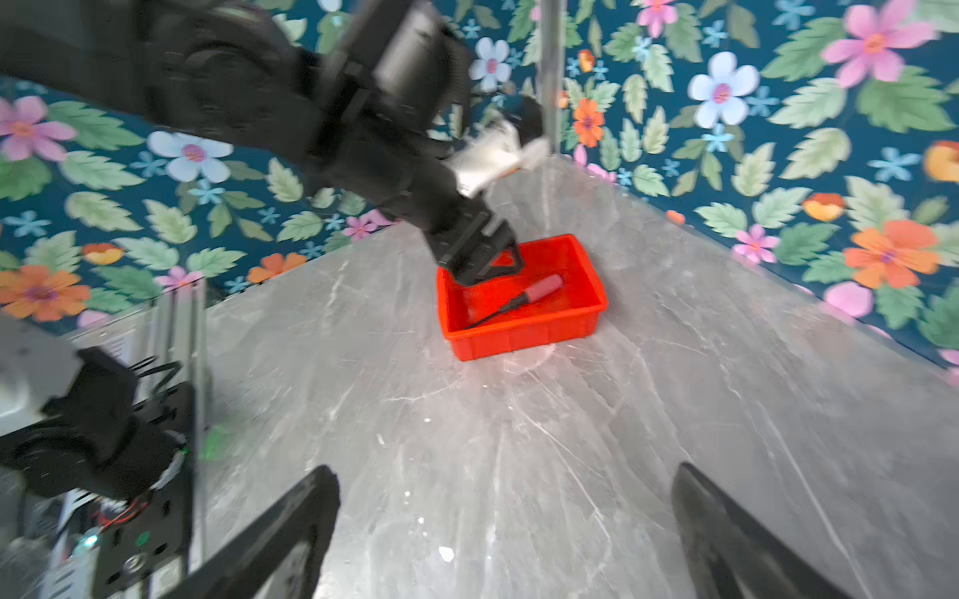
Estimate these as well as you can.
Is the bin at pixel column 523, row 333 still farther away than 41 cm along the line the tool tip is pointing? Return a boolean. Answer: False
How far in the gripper's pointing direction does the screwdriver at pixel column 523, row 298 lie beyond the fingertips? (in cm) Use a full sentence. Answer: The gripper's remaining advance to be level with the screwdriver at pixel column 523, row 298 is 36 cm.
Is the screwdriver at pixel column 523, row 298 left or right of the robot hand? Use a full sentence. Answer: To grasp the screwdriver at pixel column 523, row 298, the jaws have to slide right.
